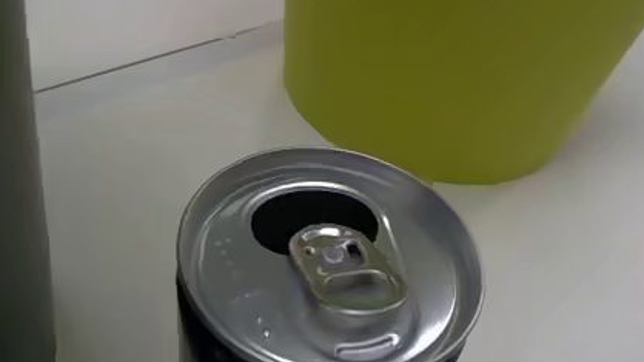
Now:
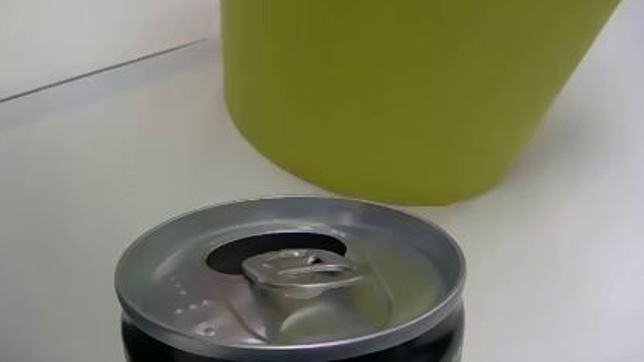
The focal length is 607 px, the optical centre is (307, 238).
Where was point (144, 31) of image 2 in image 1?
[205, 18]
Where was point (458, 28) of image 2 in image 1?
[515, 13]
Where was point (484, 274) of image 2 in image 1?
[531, 249]
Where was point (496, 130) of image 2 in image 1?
[546, 112]
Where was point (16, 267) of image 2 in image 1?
[100, 230]
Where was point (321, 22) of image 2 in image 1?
[384, 7]
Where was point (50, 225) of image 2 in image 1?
[128, 194]
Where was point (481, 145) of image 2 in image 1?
[530, 126]
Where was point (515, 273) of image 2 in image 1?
[560, 248]
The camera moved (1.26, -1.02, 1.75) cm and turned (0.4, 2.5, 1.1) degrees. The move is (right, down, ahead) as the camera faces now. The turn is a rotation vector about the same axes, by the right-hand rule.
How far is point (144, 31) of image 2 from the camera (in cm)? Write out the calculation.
Same point in image 1: (205, 18)
Lens distortion: small
Corrected for the turn = (205, 18) rotated by (-0.4, -2.5, -1.1) degrees = (174, 23)
Shift in x = 174 − 144 = 30 px
Pixels from centre = 174 − 307 = -133 px
Depth = (focal length × move right − pixels from centre × move ahead) ÷ shift = (607 × 1.26 − (-133) × 1.75) ÷ 30 = (764.82 − (-232.75)) ÷ 30 = 997.57 ÷ 30 = 33.3 cm
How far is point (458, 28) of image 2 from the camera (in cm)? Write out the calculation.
Same point in image 1: (515, 13)
Lens distortion: small
Corrected for the turn = (515, 13) rotated by (-0.4, -2.5, -1.1) degrees = (481, 17)
Shift in x = 481 − 458 = 23 px
Pixels from centre = 481 − 307 = 174 px
Depth = (focal length × move right − pixels from centre × move ahead) ÷ shift = (607 × 1.26 − 174 × 1.75) ÷ 23 = (764.82 − 304.5) ÷ 23 = 460.32 ÷ 23 = 20.0 cm
